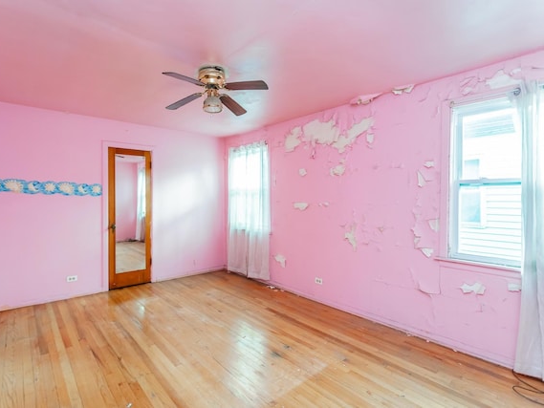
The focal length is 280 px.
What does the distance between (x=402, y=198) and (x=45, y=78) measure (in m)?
3.84

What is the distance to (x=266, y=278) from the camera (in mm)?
4621

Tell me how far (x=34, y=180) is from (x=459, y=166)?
4991 mm

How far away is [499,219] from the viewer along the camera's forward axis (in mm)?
2588

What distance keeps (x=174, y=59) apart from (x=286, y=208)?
8.54 feet

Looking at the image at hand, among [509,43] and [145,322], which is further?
[145,322]

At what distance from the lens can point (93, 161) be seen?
160 inches

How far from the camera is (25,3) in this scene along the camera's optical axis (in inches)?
64.9

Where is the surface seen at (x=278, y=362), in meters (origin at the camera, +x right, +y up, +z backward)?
(0.05, -1.38, -2.46)

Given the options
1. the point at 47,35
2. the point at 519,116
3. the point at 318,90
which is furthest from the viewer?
the point at 318,90

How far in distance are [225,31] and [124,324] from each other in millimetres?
3093

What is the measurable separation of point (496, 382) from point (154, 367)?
273 centimetres

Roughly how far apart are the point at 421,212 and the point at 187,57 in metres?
2.65

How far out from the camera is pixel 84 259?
13.1 ft

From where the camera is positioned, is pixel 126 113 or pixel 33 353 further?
pixel 126 113

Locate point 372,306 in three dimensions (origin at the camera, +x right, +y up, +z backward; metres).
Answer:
(1.16, -1.19, -3.34)

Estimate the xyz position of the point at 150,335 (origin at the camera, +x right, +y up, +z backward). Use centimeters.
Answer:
(-126, -136, -287)

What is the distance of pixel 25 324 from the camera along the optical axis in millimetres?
3039

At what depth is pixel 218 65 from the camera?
243cm

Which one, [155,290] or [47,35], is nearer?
[47,35]

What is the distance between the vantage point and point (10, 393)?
1.98m

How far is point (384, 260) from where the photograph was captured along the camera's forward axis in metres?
3.24

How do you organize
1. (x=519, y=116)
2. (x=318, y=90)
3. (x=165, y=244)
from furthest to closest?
(x=165, y=244) → (x=318, y=90) → (x=519, y=116)
